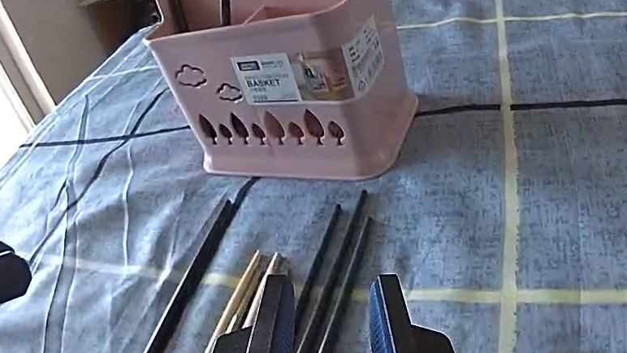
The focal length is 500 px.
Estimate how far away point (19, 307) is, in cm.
29.1
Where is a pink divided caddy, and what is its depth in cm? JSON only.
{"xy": [300, 88], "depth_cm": 28.3}
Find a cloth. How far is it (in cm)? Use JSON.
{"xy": [616, 212], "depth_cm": 21.9}
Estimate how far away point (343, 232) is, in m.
0.272
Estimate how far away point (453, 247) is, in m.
0.239
